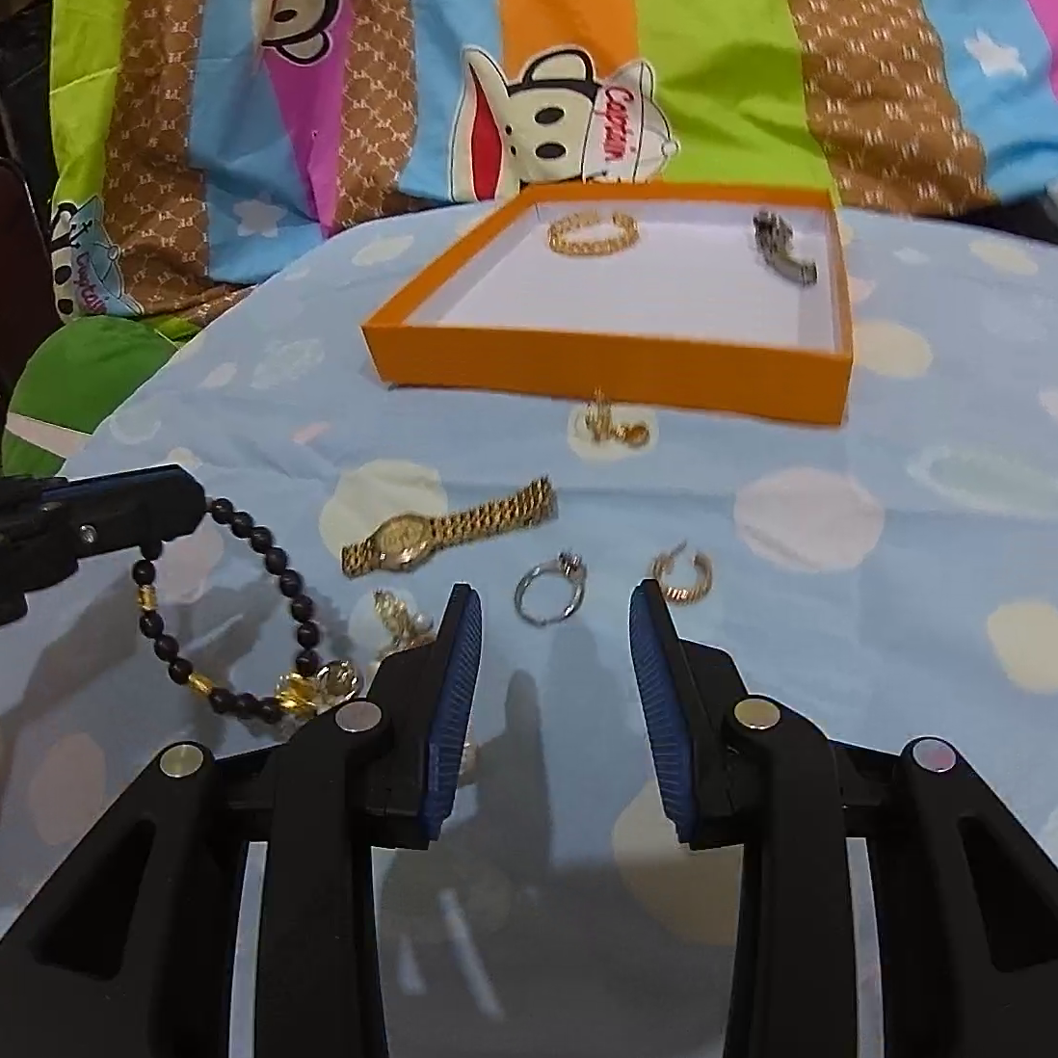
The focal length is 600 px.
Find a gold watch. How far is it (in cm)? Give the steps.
Position in the image: (404, 541)
Opposite edges: (342, 563), (553, 489)
Span in pixels = √((553 - 342)² + (563 - 489)²) = 224 px
Physical span ≈ 7.7 cm
Depth = focal length × physical span / span in pixels = 600 × 7.7 / 224 = 20.6 cm
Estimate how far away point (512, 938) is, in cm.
10.1
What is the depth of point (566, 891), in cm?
10.8
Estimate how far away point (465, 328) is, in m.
0.236
